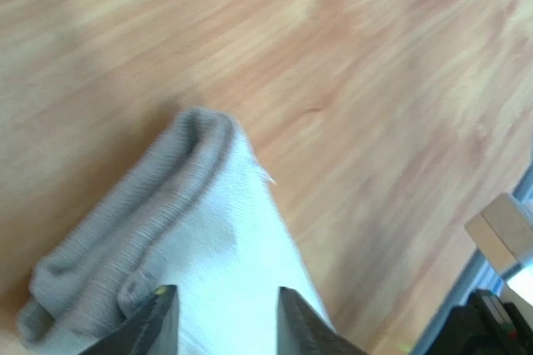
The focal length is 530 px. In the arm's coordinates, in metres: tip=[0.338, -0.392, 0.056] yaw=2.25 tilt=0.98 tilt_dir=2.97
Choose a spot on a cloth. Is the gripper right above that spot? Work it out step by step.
Cloth: at (184, 229)
Where the gripper would land: (172, 279)
Offset right in the image ≈ 0.004 m
Offset up in the image ≈ 0.016 m
Image right, in the arm's axes = (cos(yaw), sin(yaw)) = (cos(2.25), sin(2.25)) = (-0.628, 0.778)
Image up, in the arm's axes = (-sin(yaw), cos(yaw)) = (-0.778, -0.628)
Move = offset right * image right + offset up * image up = 0.004 * (-0.628, 0.778) + 0.016 * (-0.778, -0.628) = (-0.015, -0.007) m
Goal = tip + move = (0.338, -0.392) + (-0.015, -0.007) = (0.323, -0.399) m
Length of the move = sqrt((-0.015)^2 + (-0.007)^2) = 0.017 m
Lined up (within 0.02 m)? 0.017 < 0.02, so yes
